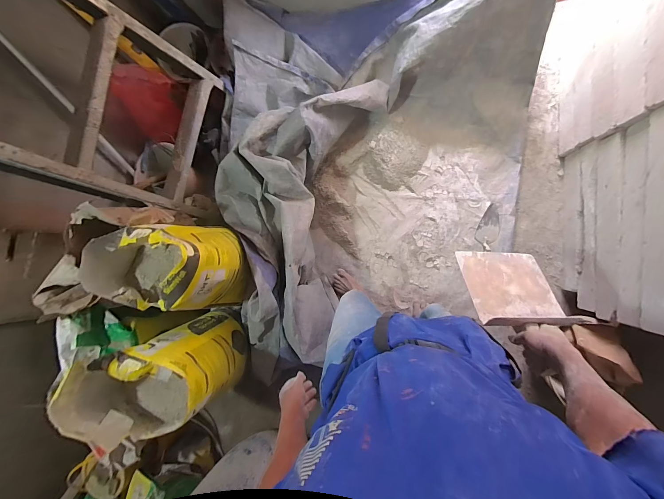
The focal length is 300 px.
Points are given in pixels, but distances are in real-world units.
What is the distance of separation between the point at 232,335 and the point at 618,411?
1113 millimetres

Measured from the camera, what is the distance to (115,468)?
3.584 feet

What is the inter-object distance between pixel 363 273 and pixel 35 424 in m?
1.30

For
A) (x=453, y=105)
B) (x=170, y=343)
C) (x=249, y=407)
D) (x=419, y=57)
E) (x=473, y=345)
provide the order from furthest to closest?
1. (x=249, y=407)
2. (x=453, y=105)
3. (x=419, y=57)
4. (x=170, y=343)
5. (x=473, y=345)

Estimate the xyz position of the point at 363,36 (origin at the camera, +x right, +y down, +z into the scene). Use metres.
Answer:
(0.142, -0.967, 1.340)

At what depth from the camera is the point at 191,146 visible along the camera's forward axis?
1.20 m

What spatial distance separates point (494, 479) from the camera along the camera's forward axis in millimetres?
191

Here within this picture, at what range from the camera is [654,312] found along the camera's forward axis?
2.526ft

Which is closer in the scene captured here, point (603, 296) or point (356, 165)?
point (603, 296)

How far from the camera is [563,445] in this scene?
21.3 centimetres

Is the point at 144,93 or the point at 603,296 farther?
the point at 144,93

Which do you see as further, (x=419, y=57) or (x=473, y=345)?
(x=419, y=57)

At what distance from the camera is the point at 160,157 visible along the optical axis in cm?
138.1

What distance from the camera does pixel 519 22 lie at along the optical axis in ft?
3.29

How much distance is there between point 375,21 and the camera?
1.30 m

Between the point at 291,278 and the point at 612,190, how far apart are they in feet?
3.55

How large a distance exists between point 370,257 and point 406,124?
24.45 inches

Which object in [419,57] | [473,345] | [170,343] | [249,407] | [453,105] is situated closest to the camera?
[473,345]

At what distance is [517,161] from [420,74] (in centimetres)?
54.5

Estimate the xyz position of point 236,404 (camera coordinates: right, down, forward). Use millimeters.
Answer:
(-469, 755, 1443)

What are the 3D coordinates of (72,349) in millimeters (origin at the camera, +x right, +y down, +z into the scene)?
(-795, 305, 904)

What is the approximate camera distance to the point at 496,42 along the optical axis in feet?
3.48

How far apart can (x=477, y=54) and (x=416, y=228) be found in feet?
2.25
